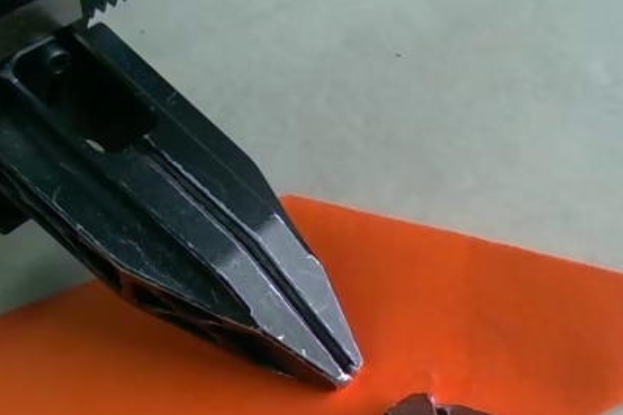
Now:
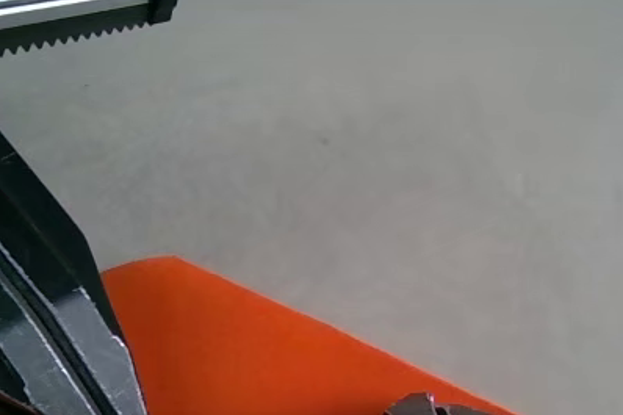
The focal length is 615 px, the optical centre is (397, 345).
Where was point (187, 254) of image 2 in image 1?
[294, 185]
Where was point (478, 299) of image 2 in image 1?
[589, 186]
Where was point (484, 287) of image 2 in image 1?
[592, 173]
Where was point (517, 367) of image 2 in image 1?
out of view
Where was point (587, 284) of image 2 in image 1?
out of view
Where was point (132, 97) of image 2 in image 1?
[191, 39]
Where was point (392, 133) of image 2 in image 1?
[461, 34]
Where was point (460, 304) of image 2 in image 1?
[573, 193]
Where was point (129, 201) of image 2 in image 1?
hidden
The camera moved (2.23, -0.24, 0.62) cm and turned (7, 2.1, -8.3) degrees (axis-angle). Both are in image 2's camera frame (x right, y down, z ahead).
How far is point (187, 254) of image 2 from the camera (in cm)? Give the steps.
Match in image 1: (294, 185)
Lens distortion: small
Without the rotation = (294, 185) rotated by (-7, -2.1, 8.3) degrees = (292, 248)
Parallax in x = 292 - 187 = 105 px
Pixels from centre = 292 - 397 = -105 px
Depth = (focal length × move right - pixels from centre × move ahead) / parallax = (615 × 2.23 - (-105) × 0.62) / 105 = (1371.45 - (-65.1)) / 105 = 1436.55 / 105 = 13.7 cm
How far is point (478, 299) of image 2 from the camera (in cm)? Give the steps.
Match in image 1: (589, 186)
Lens distortion: small
Without the rotation = (589, 186) rotated by (-7, -2.1, 8.3) degrees = (576, 292)
Parallax in x = 576 - 478 = 98 px
Pixels from centre = 576 - 397 = 179 px
Depth = (focal length × move right - pixels from centre × move ahead) / parallax = (615 × 2.23 - 179 × 0.62) / 98 = (1371.45 - 110.98) / 98 = 1260.47 / 98 = 12.9 cm
